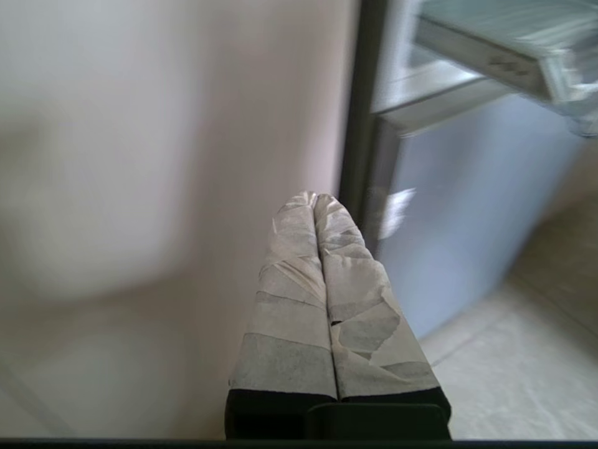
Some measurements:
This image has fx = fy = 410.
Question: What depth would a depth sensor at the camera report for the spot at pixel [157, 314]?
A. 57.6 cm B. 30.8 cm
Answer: A. 57.6 cm

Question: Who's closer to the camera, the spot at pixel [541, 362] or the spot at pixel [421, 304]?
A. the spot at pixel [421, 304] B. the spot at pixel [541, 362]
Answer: A. the spot at pixel [421, 304]

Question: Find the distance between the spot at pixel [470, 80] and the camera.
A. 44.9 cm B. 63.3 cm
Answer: B. 63.3 cm

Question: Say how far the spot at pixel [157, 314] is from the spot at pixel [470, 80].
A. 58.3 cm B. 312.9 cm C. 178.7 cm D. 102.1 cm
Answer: A. 58.3 cm

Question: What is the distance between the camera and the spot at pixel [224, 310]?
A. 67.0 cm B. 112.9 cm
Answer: A. 67.0 cm

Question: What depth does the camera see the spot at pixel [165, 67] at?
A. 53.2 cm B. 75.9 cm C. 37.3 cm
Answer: C. 37.3 cm

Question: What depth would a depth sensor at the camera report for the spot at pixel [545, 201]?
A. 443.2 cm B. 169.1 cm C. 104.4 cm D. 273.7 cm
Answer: C. 104.4 cm

